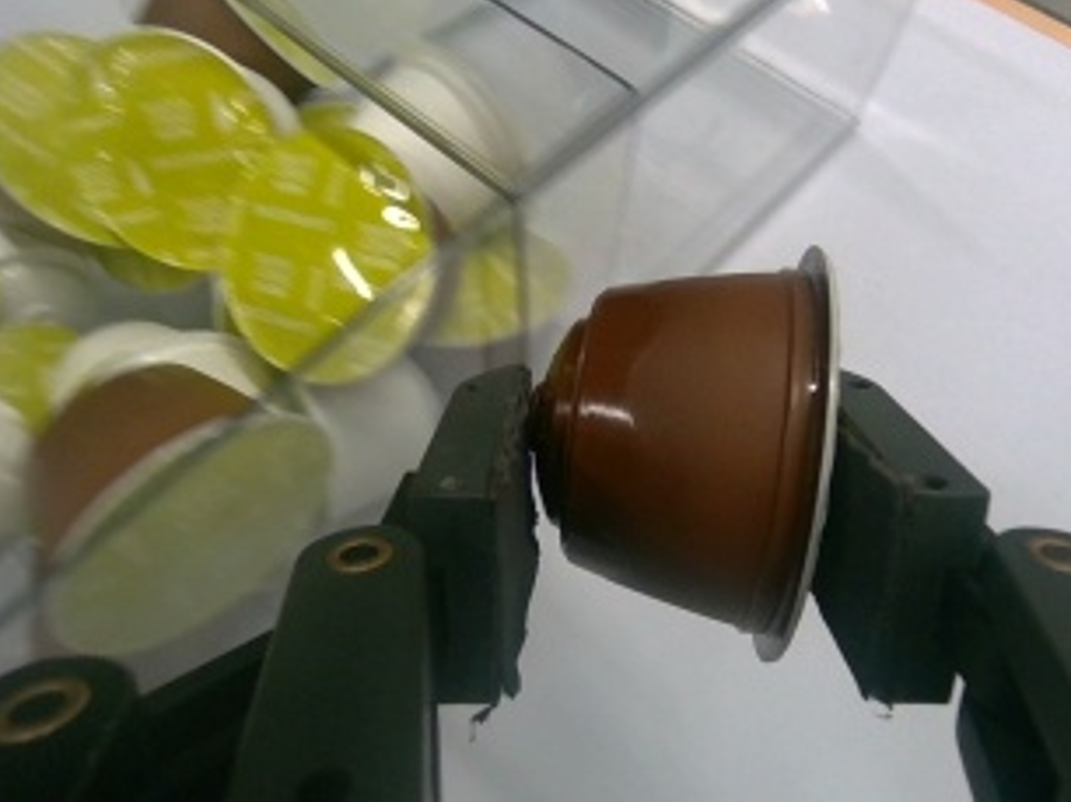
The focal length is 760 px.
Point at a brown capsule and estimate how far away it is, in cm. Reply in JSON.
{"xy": [694, 443], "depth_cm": 8.5}
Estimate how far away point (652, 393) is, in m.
0.087
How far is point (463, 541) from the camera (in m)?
0.074
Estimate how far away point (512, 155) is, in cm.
18.5
